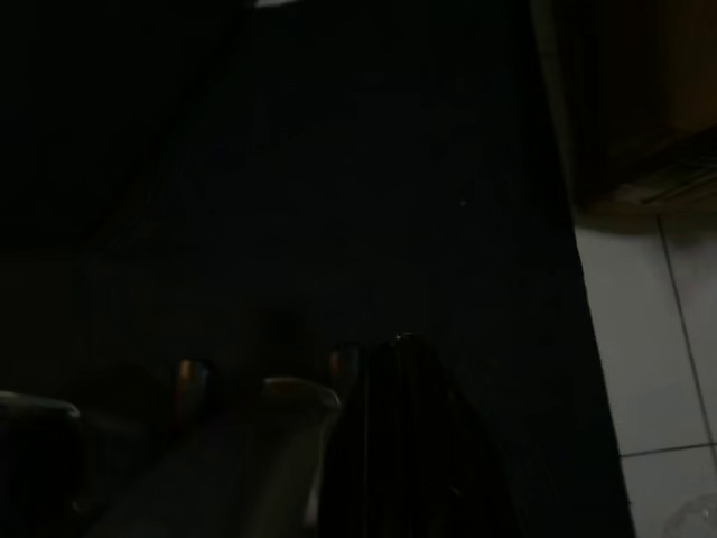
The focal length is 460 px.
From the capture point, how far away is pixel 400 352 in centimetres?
8.8
